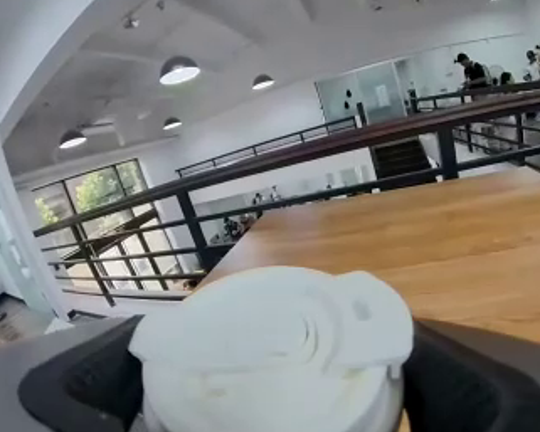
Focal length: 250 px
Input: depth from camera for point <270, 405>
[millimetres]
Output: 55 millimetres
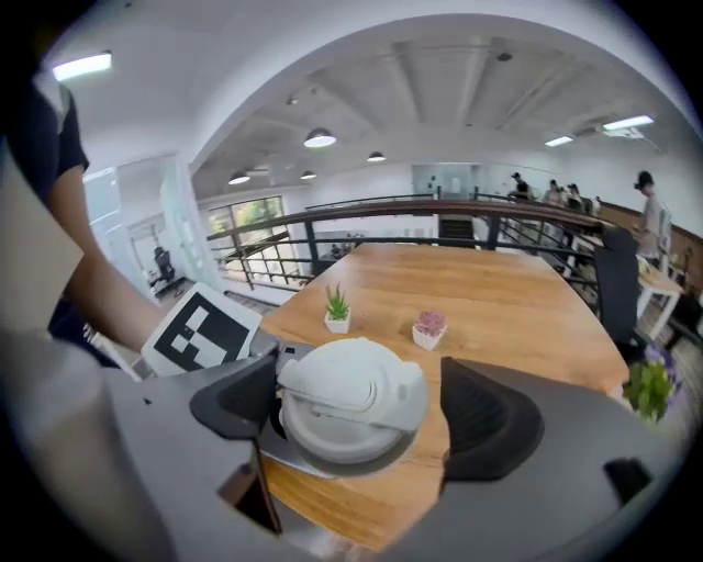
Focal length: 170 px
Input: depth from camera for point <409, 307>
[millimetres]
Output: 415 millimetres
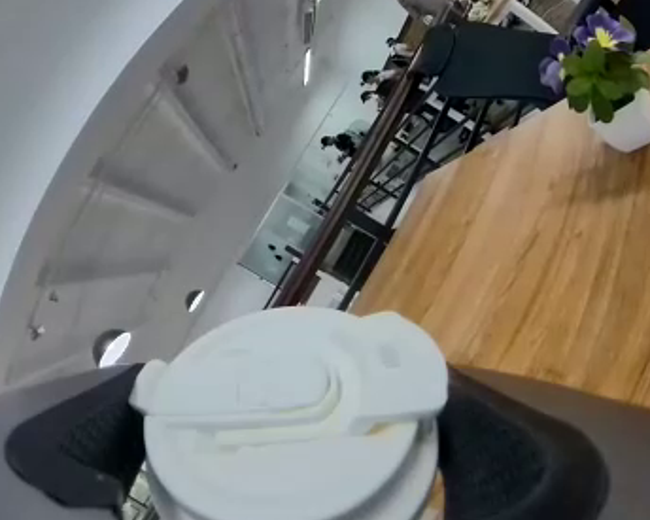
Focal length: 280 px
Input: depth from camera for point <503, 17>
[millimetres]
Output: 1093 millimetres
